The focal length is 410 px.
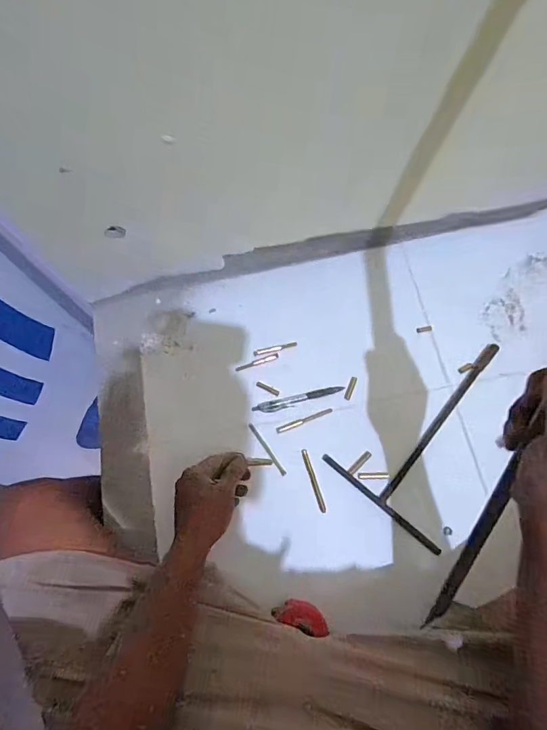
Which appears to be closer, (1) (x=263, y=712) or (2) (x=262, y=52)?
(1) (x=263, y=712)

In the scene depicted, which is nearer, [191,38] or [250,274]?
[191,38]

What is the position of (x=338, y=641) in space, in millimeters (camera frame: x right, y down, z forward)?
(67, 286, 429)

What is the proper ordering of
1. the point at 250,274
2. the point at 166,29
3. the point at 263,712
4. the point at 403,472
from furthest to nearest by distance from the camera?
1. the point at 250,274
2. the point at 403,472
3. the point at 166,29
4. the point at 263,712

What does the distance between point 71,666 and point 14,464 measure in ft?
2.29

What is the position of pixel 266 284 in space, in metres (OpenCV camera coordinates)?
(-0.012, -0.130, 0.675)

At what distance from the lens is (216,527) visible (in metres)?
0.50

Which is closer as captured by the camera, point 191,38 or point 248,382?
point 191,38

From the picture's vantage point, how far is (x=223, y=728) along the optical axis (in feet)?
1.28

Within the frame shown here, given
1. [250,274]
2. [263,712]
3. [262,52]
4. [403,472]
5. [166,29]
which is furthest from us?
[250,274]

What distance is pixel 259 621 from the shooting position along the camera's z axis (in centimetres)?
44.9

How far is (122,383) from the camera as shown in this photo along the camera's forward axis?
64.9cm

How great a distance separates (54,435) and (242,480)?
660 millimetres

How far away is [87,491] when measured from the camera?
589mm

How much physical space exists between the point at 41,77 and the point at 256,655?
2.039 feet

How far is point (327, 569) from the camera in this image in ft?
1.86

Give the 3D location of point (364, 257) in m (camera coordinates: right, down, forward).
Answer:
(0.151, -0.178, 0.690)

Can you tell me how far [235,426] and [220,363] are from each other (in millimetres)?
116

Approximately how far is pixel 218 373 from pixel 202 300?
130mm

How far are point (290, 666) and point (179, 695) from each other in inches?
4.37

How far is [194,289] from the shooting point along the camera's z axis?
2.204ft

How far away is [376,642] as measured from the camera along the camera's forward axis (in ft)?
1.39

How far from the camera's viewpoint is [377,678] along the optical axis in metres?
0.40
